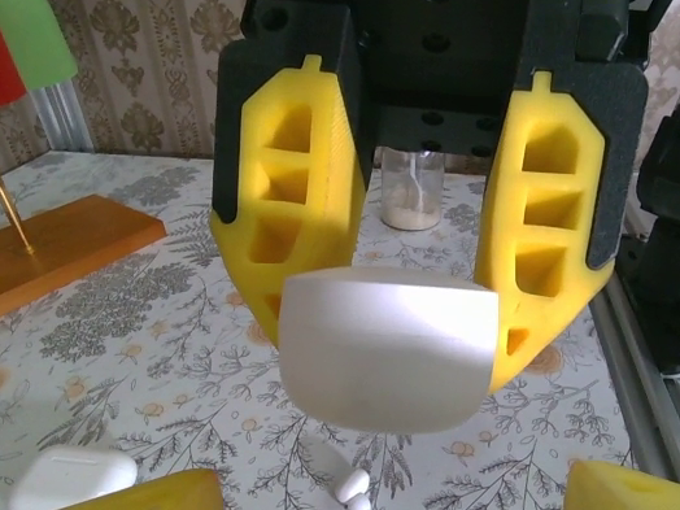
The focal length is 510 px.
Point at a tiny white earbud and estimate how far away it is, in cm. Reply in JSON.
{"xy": [354, 485], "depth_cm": 27.4}
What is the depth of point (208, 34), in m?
0.657
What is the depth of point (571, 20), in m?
0.096
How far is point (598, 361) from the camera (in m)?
0.372
